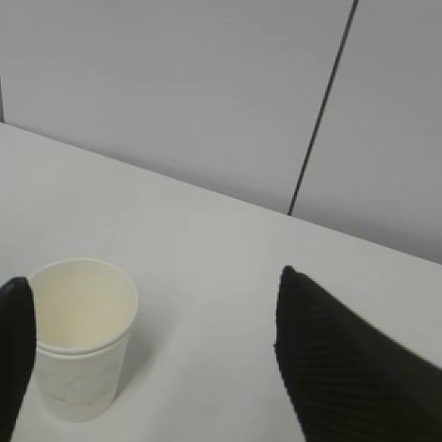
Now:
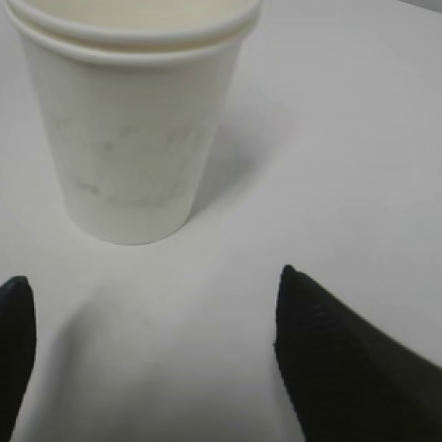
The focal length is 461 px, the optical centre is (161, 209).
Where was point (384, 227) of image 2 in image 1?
[224, 386]
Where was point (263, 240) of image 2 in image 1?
[158, 406]
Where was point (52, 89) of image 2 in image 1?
[41, 362]
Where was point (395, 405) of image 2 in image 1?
on the gripper
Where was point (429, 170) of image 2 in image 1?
[250, 341]
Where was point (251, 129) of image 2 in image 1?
[149, 323]
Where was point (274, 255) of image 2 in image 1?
[164, 416]
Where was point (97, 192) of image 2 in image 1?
[63, 400]
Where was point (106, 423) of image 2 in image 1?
out of view
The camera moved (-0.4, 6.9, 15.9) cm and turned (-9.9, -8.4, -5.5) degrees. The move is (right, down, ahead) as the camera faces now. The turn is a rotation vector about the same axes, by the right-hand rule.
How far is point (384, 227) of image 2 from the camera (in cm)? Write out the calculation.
In image 1: (224, 386)
Lens distortion: small
Without the rotation = (224, 386) rotated by (9.9, 8.4, 5.5) degrees = (276, 311)
Parallax in x = 276 - 384 = -108 px
Pixels from centre = 276 - 161 = 115 px
Depth = (focal length · move right - pixels from centre · move ahead) / parallax = (461 · (-0.4) - 115 · 15.9) / (-108) = (-184.4 - 1828.5) / (-108) = -2012.9 / (-108) = 18.6 cm
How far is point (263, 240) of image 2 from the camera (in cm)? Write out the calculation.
In image 1: (158, 406)
Lens distortion: small
Without the rotation = (158, 406) rotated by (9.9, 8.4, 5.5) degrees = (210, 320)
Parallax in y = 320 - 240 = 80 px
Pixels from centre = 320 - 209 = 111 px
Depth = (focal length · move down - pixels from centre · move ahead) / parallax = (461 · 6.9 - 111 · 15.9) / 80 = (3180.9 - 1764.9) / 80 = 1416 / 80 = 17.7 cm
